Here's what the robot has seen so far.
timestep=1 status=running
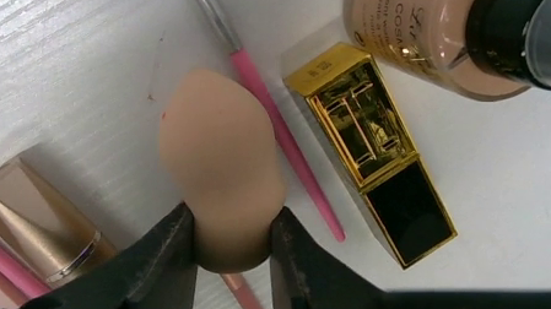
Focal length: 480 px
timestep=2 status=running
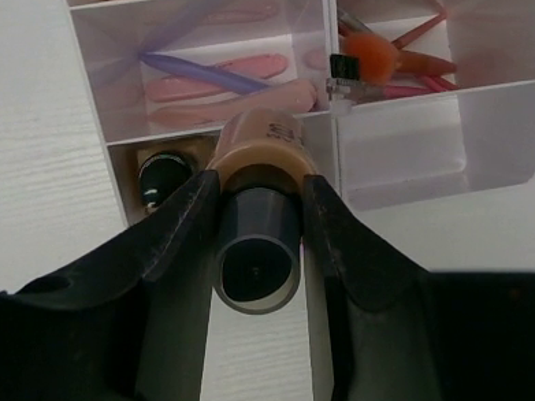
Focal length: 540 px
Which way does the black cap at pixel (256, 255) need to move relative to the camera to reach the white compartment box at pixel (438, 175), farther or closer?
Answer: farther
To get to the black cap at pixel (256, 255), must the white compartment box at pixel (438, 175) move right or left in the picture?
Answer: left
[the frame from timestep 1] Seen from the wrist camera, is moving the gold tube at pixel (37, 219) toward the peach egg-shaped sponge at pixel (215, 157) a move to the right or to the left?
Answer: right
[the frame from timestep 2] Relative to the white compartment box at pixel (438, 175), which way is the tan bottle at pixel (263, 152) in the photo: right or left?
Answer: left
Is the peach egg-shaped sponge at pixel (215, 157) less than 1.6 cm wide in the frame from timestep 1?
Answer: No
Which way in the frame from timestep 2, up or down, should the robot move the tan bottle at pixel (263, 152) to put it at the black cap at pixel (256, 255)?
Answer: down
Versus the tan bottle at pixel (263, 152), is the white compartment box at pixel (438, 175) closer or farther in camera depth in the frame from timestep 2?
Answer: farther
